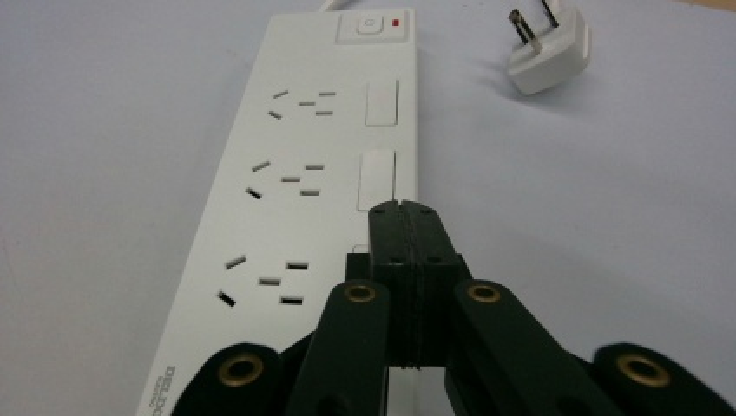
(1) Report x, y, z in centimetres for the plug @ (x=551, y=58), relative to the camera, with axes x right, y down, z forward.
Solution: 8.6, -7.0, 17.5
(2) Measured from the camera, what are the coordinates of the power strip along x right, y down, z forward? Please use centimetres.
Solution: -2.0, -1.9, 15.8
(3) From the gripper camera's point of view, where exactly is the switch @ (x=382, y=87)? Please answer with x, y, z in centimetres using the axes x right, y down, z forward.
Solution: 0.7, -5.7, 17.8
